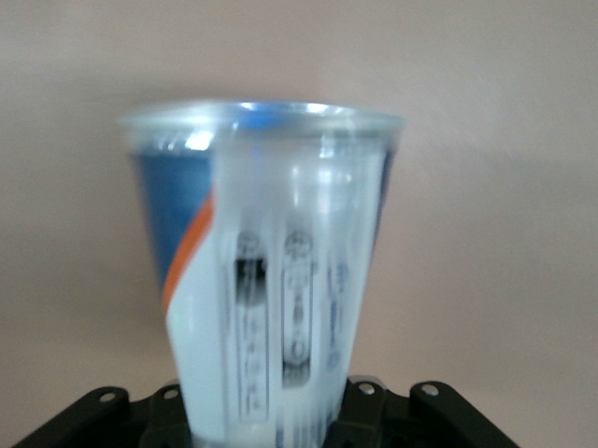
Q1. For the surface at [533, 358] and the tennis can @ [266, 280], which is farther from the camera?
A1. The surface at [533, 358].

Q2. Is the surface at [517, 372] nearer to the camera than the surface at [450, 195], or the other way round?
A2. The surface at [450, 195].

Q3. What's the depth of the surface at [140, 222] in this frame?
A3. 334 millimetres.

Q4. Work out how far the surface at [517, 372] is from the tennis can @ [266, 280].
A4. 379 millimetres.

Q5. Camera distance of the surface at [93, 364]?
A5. 384 millimetres.

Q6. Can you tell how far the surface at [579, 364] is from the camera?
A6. 351 millimetres.

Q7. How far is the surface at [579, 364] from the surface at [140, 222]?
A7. 444 millimetres.

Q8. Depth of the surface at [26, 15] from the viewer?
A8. 289 millimetres.

